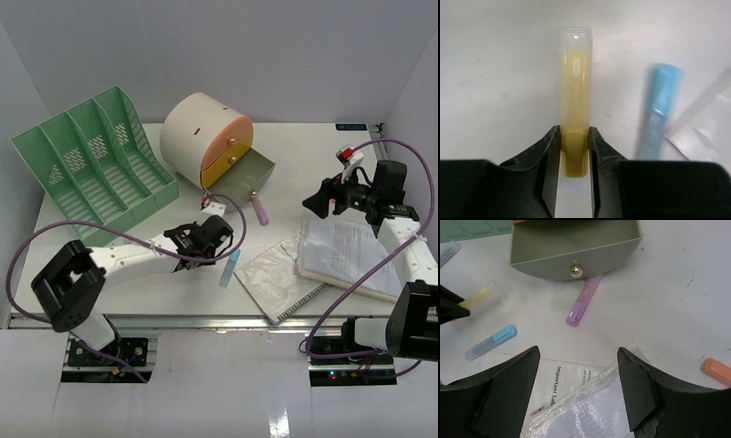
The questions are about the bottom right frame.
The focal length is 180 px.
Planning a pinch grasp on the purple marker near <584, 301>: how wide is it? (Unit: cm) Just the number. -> 2.2
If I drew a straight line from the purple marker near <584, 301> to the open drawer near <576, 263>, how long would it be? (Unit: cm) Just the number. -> 7.0
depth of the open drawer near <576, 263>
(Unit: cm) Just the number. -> 29.5
